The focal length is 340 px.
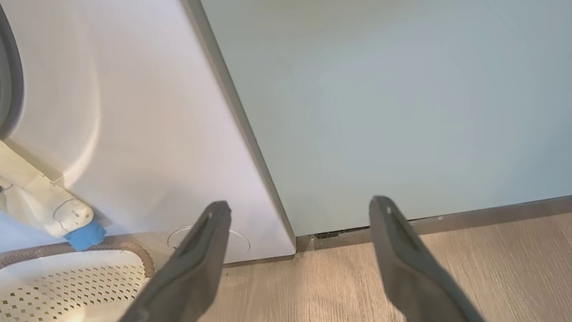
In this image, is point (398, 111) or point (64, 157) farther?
point (64, 157)

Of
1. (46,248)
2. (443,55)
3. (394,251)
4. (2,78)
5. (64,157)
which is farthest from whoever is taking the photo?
(46,248)

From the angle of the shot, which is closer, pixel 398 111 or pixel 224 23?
pixel 224 23

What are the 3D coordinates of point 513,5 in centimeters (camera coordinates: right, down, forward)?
(15.9, -10.9, 22.3)

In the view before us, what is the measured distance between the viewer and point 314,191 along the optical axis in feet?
1.23

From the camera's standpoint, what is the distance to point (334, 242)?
0.52 m

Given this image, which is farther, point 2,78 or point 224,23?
point 2,78

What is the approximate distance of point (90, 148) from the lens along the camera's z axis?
1.071ft

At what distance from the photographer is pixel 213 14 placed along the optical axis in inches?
9.00

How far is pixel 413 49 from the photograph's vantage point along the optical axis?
0.814ft

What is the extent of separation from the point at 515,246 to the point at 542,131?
0.718 ft

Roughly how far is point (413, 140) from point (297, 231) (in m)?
0.20

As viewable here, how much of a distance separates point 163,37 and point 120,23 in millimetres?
28

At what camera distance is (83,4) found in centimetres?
22.3

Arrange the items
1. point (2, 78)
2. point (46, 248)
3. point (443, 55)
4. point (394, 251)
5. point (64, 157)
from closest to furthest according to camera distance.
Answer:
point (394, 251) < point (443, 55) < point (2, 78) < point (64, 157) < point (46, 248)

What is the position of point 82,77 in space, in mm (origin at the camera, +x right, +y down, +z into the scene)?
(-166, -68, 280)

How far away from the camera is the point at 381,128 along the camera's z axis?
0.31m

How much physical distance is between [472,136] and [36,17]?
0.38 meters

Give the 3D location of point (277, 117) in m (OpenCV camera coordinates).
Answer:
(-0.006, -0.037, 0.295)

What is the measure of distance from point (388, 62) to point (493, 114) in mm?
123

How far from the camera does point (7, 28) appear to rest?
0.26 meters

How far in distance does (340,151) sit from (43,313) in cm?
52.8

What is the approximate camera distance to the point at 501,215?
1.608ft
